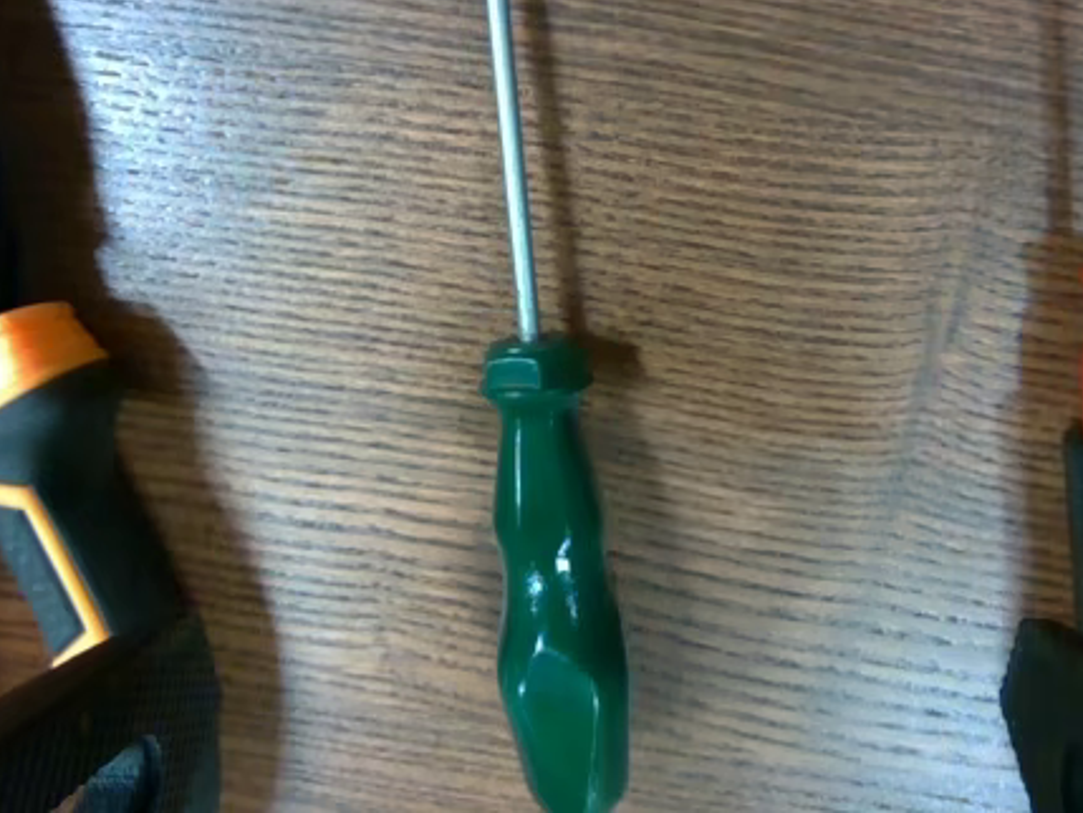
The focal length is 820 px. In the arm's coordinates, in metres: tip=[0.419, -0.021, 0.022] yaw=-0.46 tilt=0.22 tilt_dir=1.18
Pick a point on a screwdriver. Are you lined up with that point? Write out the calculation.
Screwdriver: at (564, 665)
Going straight down, the gripper lands at: (612, 575)
Offset right in the picture ≈ -0.006 m
Offset up in the picture ≈ -0.012 m
Picture right, in the arm's axes = (cos(yaw), sin(yaw)) = (cos(-0.46), sin(-0.46)) = (0.896, -0.444)
Picture up, in the arm's axes = (-sin(yaw), cos(yaw)) = (0.444, 0.896)
Move = offset right · picture right + offset up · picture up = -0.006 · (0.896, -0.444) + (-0.012) · (0.444, 0.896) = (-0.011, -0.008) m
Goal = tip + move = (0.419, -0.021) + (-0.011, -0.008) = (0.408, -0.029) m
Distance to move = √((-0.011)² + (-0.008)²) = 0.014 m
Lined up (within 0.02 m)? 0.014 < 0.02, so yes
